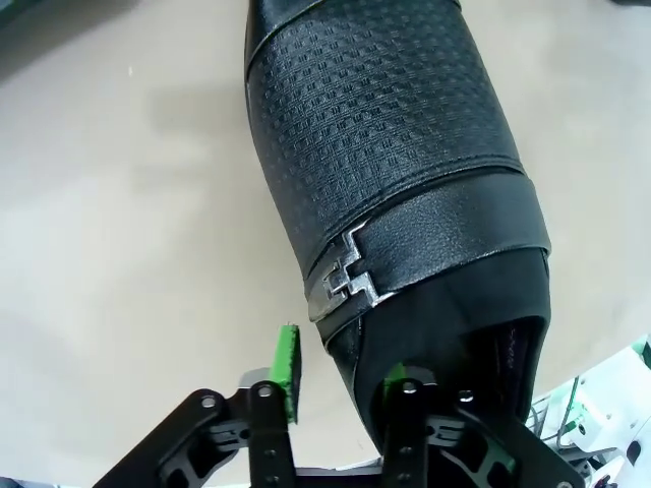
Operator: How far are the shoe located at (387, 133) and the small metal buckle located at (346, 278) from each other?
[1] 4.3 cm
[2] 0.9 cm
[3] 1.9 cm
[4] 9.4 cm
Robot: [1] 4.3 cm
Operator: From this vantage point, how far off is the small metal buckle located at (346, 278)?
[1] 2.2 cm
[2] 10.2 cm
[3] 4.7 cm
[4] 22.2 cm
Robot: [2] 10.2 cm
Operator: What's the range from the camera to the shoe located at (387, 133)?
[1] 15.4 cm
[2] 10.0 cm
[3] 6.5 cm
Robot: [2] 10.0 cm
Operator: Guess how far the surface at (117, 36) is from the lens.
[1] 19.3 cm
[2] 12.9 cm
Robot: [2] 12.9 cm
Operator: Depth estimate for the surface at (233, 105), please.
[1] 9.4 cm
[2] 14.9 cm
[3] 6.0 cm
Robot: [2] 14.9 cm
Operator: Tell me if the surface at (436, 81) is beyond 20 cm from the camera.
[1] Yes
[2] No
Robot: [2] No
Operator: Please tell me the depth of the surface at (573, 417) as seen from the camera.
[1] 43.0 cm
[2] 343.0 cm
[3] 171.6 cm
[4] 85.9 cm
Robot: [1] 43.0 cm
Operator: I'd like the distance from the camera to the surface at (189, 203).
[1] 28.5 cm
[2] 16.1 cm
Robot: [2] 16.1 cm
